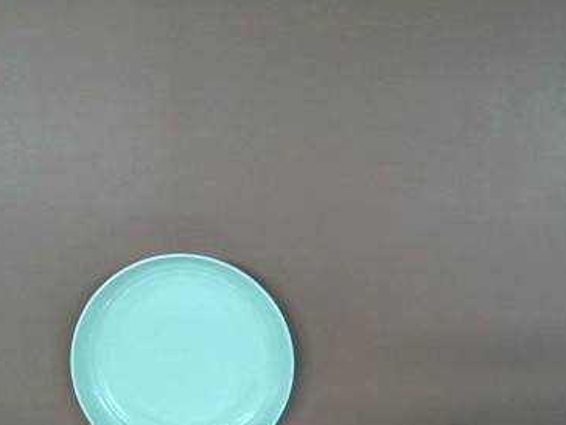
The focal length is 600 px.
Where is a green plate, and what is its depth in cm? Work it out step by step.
Location: (182, 355)
Endpoints: (72, 362), (293, 362)
Apparent span = 293 - 72 = 221 px
Physical span ~ 19.7 cm
Depth = focal length * physical span / apparent span = 600 * 19.7 / 221 = 53.5 cm
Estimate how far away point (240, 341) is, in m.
0.552
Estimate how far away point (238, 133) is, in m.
0.535
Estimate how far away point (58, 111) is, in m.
0.535
